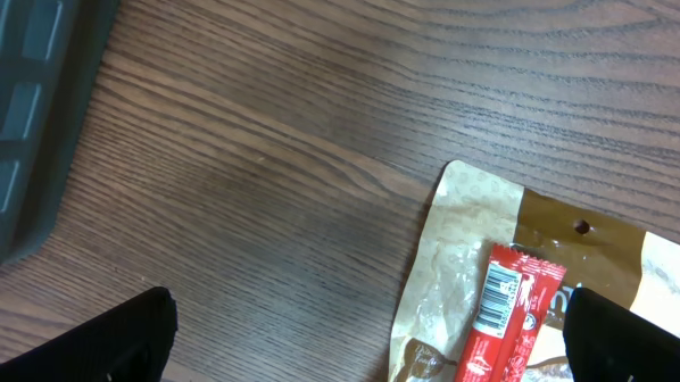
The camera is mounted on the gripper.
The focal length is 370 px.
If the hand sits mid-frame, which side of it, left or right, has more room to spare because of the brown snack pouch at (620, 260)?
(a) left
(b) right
a
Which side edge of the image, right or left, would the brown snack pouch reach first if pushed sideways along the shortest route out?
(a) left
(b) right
b
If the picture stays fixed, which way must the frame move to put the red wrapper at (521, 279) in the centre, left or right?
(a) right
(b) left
a
